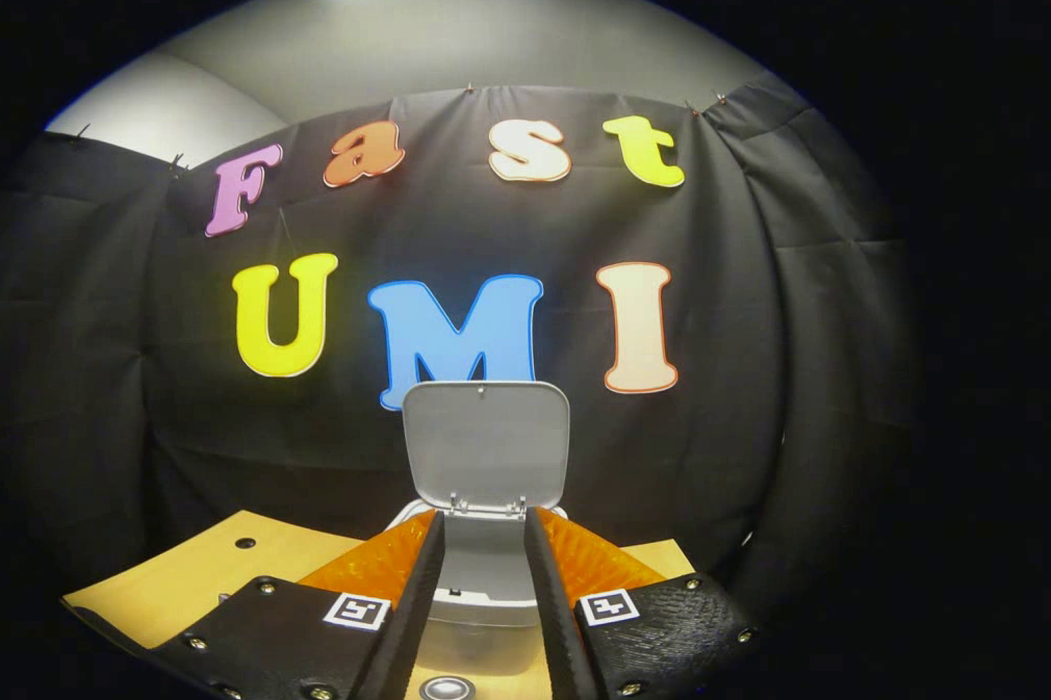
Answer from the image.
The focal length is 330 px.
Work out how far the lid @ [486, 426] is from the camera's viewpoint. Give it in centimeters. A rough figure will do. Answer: 38 cm.
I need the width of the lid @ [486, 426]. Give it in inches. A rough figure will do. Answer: 8 in.
